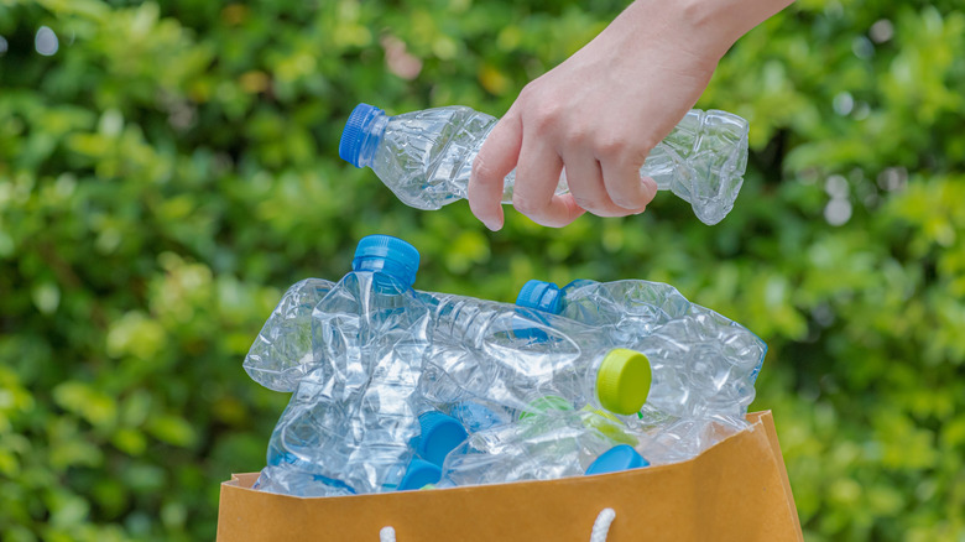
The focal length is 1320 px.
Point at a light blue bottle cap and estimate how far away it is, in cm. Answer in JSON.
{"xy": [387, 258], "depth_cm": 66.2}
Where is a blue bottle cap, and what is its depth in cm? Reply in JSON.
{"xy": [617, 460], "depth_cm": 58.7}
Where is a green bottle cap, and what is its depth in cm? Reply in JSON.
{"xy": [624, 381], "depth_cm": 58.8}
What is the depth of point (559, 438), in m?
0.622
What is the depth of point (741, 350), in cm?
68.6
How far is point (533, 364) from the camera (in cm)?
66.6
